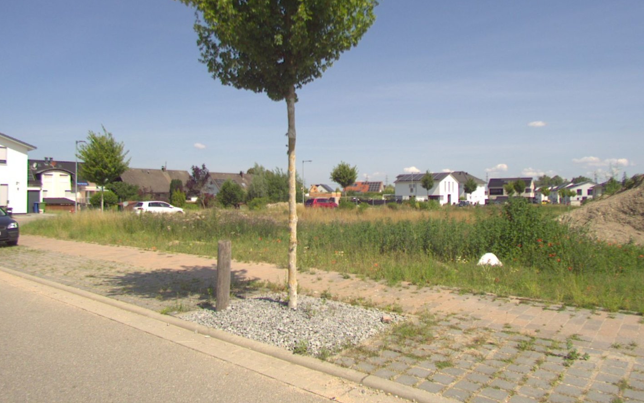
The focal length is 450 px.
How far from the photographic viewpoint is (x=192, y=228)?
15.6 meters

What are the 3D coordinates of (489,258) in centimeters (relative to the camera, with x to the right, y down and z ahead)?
(325, 108, 896)

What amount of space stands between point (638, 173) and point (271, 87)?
34.3 feet

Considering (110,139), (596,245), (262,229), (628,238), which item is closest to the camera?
(596,245)

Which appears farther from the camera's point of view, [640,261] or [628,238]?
[628,238]

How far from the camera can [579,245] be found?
907cm

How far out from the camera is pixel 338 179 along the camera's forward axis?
54042 millimetres

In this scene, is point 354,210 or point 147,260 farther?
point 354,210

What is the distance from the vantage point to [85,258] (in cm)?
1125

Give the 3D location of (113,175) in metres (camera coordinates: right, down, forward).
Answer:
(-15.24, -1.81, 32.35)

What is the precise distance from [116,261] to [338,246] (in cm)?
525

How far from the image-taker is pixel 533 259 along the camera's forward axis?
8786 millimetres

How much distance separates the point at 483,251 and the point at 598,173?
20.2ft

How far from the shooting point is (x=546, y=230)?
9039 millimetres

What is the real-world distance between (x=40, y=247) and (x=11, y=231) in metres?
0.95

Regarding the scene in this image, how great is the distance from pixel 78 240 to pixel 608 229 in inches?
632

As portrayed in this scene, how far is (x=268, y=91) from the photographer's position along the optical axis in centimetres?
541

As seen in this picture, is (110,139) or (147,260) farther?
(110,139)

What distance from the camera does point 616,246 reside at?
840 centimetres

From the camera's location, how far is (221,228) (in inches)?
596

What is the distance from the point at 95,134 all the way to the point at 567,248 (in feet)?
104

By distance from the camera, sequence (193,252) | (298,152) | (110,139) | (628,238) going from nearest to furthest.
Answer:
(298,152)
(628,238)
(193,252)
(110,139)

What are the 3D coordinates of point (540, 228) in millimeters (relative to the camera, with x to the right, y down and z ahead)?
(4352, 522, 9192)
